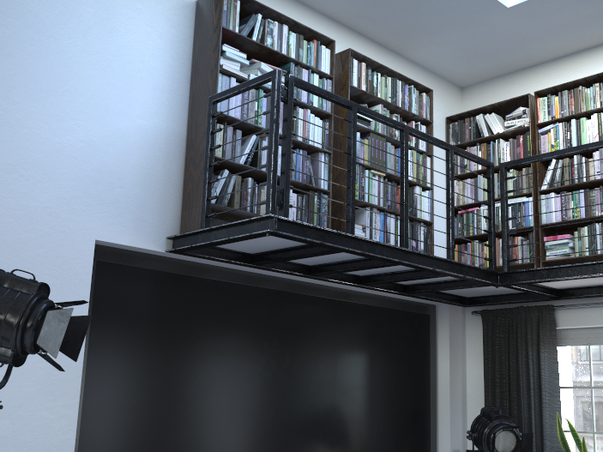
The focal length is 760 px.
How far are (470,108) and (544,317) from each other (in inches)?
84.8

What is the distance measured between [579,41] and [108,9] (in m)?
3.82

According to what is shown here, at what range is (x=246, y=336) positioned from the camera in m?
5.12

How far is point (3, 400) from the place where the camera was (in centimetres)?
384

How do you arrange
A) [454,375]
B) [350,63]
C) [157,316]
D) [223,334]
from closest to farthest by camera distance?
[157,316], [223,334], [350,63], [454,375]

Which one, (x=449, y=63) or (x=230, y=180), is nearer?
(x=230, y=180)

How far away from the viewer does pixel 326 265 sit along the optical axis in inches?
207

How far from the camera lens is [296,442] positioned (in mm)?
5297

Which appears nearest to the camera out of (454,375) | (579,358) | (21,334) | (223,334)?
(21,334)

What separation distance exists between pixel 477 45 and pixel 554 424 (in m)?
3.15

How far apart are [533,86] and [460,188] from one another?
1.10 metres

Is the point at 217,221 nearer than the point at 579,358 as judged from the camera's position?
Yes

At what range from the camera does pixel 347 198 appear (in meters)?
4.49

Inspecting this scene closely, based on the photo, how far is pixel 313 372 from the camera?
18.1ft

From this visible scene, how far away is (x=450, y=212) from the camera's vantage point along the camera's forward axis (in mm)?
5172

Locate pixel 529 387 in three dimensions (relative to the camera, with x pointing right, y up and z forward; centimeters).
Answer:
(183, -130, 605)

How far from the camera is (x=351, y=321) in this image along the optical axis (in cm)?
586

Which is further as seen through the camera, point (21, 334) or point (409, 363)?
point (409, 363)

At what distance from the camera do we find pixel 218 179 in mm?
4427

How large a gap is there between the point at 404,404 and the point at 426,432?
0.37 metres

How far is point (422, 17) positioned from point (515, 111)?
4.04ft

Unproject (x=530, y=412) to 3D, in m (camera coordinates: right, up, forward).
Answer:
(1.83, -1.48, 6.01)

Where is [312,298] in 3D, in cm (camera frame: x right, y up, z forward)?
(8, -54, 560)
